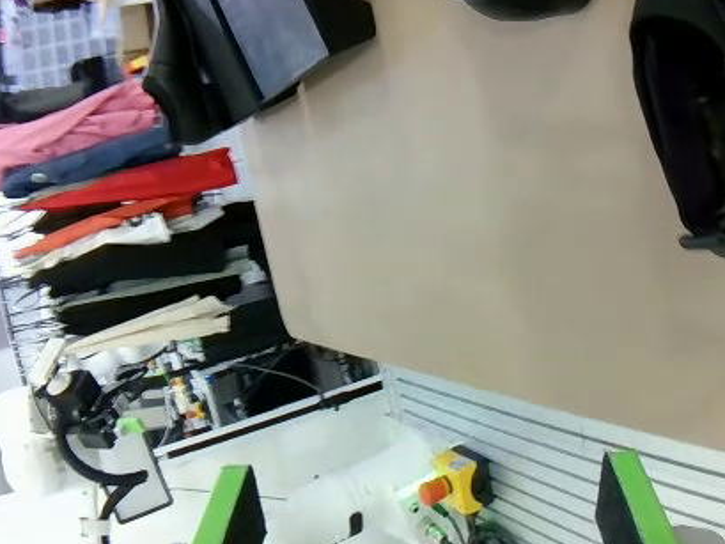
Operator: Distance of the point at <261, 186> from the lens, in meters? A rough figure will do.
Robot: Close to 1.11 meters.
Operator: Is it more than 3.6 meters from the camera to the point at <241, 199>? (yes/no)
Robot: No.
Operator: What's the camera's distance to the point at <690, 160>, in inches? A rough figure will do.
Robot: The point at <690, 160> sits about 11 inches away.
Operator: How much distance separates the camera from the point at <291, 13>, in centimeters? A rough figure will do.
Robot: The depth is 64 centimeters.
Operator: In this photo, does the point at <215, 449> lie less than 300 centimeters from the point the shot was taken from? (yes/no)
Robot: Yes.
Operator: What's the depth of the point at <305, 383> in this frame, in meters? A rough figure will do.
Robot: Approximately 3.66 meters.
